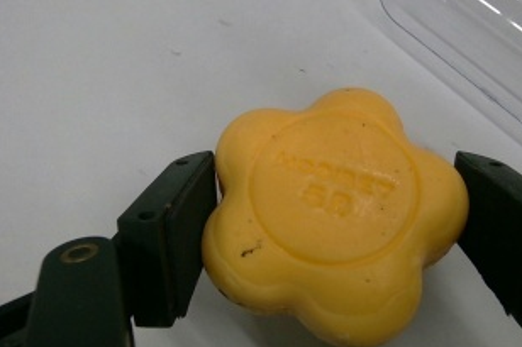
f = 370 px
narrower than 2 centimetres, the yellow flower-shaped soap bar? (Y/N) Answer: N
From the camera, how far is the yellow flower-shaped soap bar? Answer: 7.0 centimetres
